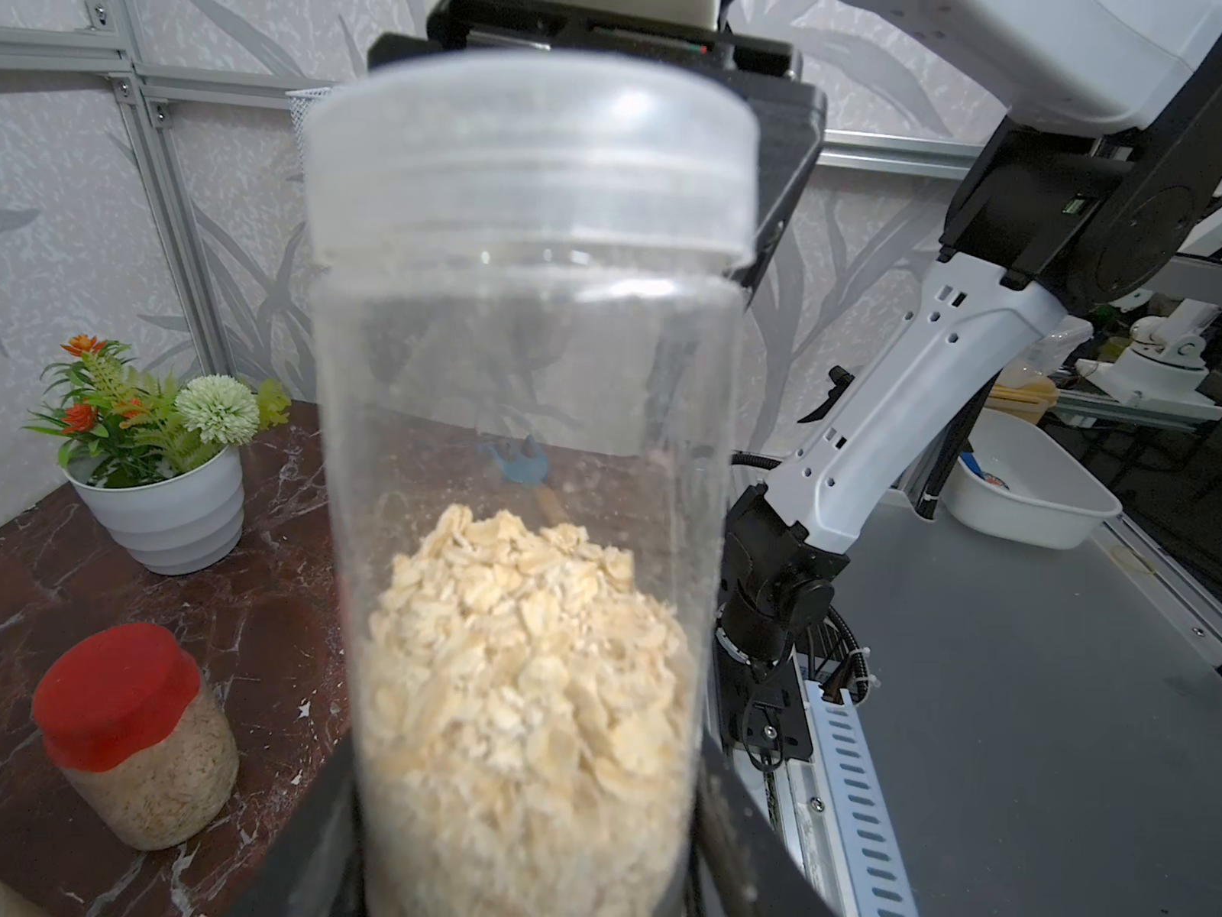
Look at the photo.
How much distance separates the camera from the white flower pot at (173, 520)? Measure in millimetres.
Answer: 454mm
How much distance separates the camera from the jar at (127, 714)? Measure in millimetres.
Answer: 271mm
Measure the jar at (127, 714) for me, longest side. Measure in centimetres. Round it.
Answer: 13cm
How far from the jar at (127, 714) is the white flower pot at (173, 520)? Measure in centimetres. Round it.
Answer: 22cm
